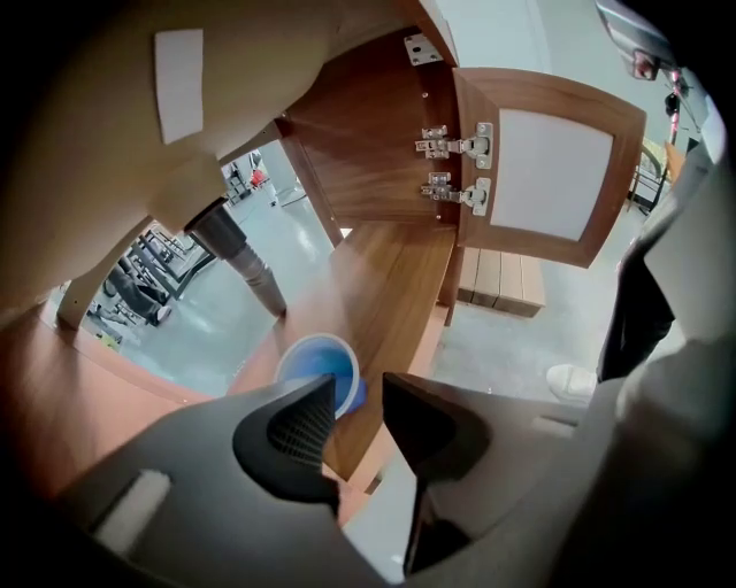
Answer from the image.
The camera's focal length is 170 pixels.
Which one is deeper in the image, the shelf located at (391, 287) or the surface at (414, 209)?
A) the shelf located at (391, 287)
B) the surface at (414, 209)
B)
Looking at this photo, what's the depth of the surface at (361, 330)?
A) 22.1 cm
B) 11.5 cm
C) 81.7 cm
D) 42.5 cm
A)
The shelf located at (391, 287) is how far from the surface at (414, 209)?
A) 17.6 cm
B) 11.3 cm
A)
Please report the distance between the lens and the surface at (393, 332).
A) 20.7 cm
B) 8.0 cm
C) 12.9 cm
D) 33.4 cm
A)
